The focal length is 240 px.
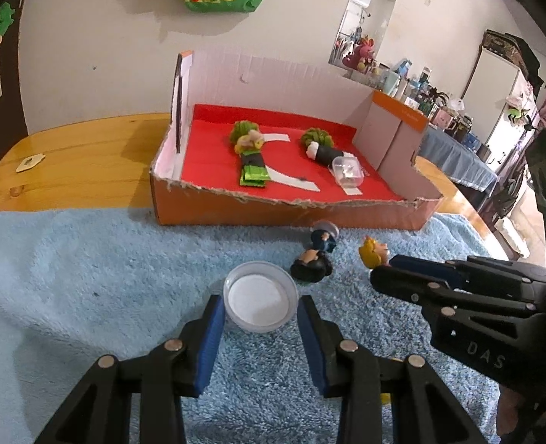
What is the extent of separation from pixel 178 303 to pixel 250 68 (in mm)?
296

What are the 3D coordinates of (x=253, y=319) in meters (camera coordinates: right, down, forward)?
(-0.011, 0.054, 0.123)

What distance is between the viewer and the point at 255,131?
247 millimetres

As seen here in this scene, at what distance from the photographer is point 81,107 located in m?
0.835

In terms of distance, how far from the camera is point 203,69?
0.826 ft

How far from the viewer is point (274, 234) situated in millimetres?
185

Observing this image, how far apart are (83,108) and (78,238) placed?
1.283 m

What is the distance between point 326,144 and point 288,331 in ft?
0.824

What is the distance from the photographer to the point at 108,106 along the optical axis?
2.995 feet

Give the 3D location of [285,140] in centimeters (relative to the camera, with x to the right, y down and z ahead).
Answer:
(1.8, -11.5, 31.7)

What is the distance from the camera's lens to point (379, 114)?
0.309 m

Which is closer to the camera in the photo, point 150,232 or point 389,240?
point 150,232

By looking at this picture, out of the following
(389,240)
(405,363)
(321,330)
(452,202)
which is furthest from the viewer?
(452,202)

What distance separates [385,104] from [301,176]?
19.2 cm

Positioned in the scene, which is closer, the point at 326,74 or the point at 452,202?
the point at 326,74

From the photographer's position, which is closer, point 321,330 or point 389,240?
point 321,330

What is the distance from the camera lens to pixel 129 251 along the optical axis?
141 millimetres

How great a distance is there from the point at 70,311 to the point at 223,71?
311 mm

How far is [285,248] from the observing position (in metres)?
0.177

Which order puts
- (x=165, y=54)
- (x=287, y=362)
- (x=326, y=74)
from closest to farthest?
(x=287, y=362)
(x=326, y=74)
(x=165, y=54)

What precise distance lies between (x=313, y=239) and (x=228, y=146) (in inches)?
6.29

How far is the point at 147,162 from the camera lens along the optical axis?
22.8cm

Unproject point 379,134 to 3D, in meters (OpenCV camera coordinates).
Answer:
(0.162, -0.136, 0.315)
